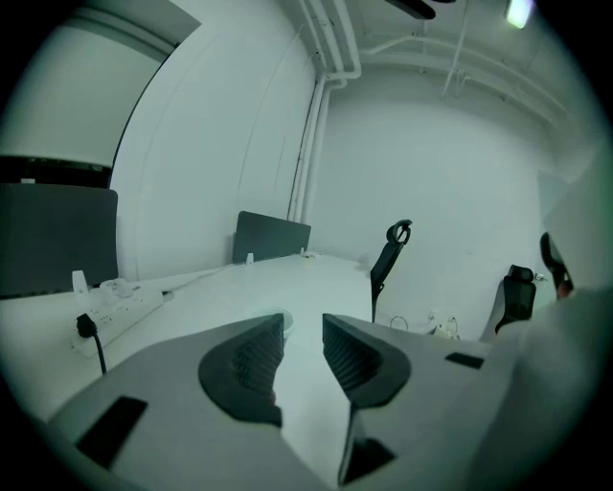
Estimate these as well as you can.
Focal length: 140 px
**Question:** how far is the spot at pixel (348,247) from the spot at pixel (436,286) in real life
Round it.
**Answer:** about 98 cm

**Question:** Could you tell me how far apart the spot at pixel (212,322) and the spot at pixel (397,219) really are? Round it.
**Answer:** about 149 cm

**Question:** How much farther away does the spot at pixel (436,286) sit than the spot at pixel (192,293)? Round it.
**Answer:** about 77 cm

